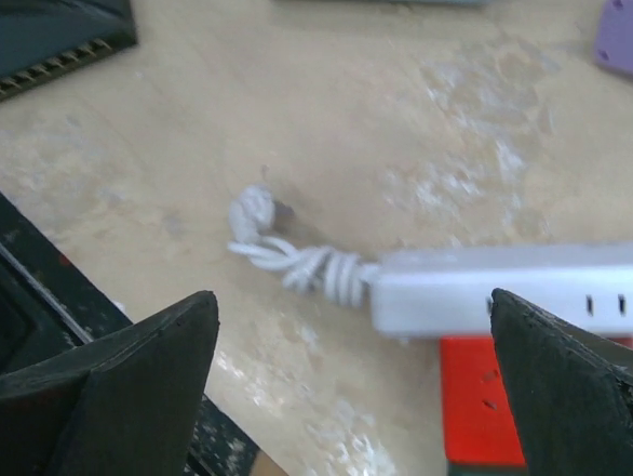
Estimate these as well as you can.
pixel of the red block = (481, 400)
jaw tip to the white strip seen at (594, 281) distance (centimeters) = 11
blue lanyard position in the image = can't see any blue lanyard
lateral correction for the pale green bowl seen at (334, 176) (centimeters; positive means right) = not in frame
